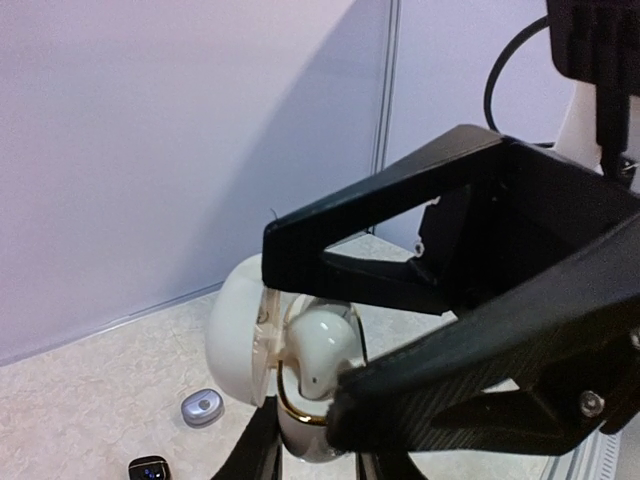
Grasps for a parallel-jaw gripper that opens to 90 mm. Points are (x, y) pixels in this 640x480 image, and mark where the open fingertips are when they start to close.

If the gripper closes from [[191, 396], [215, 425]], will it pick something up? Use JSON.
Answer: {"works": true}

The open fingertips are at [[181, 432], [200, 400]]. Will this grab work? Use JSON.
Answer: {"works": false, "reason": "finger_hits_object"}

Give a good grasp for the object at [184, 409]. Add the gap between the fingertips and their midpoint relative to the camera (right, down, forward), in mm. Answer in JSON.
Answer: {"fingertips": [[176, 414], [225, 399]], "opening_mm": 78, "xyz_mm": [-168, 250, 434]}

